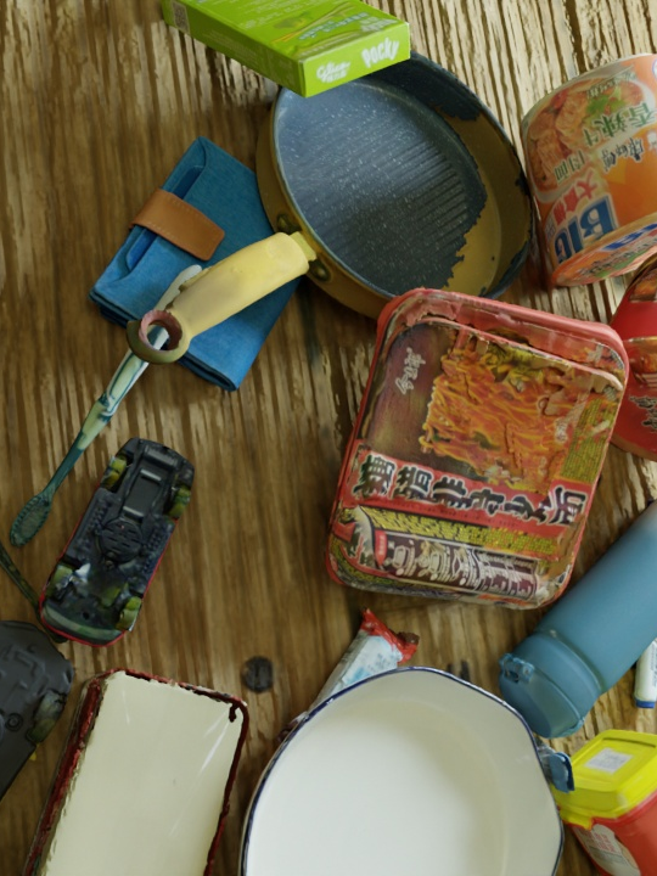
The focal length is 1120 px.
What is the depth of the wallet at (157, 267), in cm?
69.7
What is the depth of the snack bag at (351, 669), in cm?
67.1
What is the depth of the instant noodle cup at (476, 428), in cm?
69.0
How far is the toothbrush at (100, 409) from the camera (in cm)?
63.8
